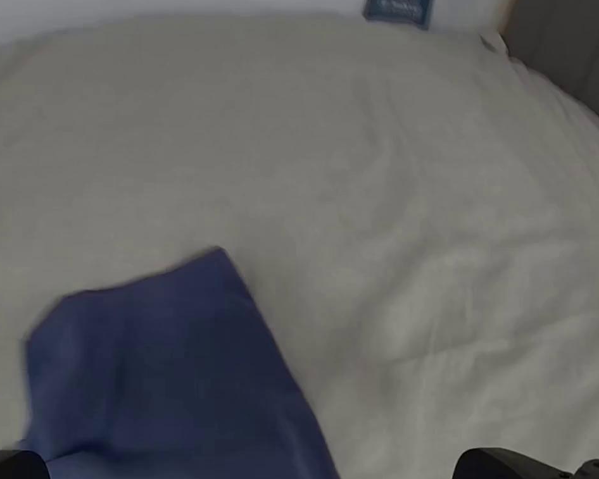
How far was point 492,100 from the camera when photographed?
48.3 centimetres

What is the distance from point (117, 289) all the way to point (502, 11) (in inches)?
41.55

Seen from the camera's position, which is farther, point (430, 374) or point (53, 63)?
point (53, 63)

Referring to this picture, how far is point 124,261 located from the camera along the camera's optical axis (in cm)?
22.6

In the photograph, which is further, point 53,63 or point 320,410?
point 53,63

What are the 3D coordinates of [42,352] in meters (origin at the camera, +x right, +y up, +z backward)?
(-0.154, -0.066, -0.172)

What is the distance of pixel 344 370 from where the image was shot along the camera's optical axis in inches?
7.90

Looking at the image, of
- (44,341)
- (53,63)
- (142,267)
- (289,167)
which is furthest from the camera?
(53,63)

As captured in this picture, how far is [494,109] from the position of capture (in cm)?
46.1

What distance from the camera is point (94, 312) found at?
191mm

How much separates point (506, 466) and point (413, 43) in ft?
2.38

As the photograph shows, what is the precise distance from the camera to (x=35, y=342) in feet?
0.57

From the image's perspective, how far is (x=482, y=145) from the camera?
386mm

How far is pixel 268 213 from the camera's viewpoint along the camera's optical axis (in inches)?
10.64

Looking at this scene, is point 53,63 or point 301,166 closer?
point 301,166

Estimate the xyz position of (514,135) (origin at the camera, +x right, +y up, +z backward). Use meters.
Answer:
(0.288, 0.144, -0.420)

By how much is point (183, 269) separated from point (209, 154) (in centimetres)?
12.7

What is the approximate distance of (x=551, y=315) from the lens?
24.6 centimetres

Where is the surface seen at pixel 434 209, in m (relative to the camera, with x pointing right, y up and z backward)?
(0.116, 0.027, -0.298)

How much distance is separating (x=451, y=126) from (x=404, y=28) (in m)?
0.44

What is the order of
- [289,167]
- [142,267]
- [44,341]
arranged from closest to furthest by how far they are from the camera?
[44,341] → [142,267] → [289,167]

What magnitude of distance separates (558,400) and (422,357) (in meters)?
0.12

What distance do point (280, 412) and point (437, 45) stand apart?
0.74 m
